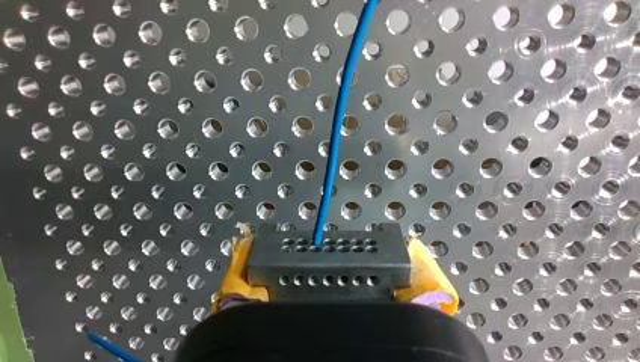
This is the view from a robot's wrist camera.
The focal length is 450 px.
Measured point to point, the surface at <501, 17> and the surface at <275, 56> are 90 mm apart.
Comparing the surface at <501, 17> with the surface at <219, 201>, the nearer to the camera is the surface at <501, 17>.
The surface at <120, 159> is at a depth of 210 mm.
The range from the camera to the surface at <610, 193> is 197 mm.
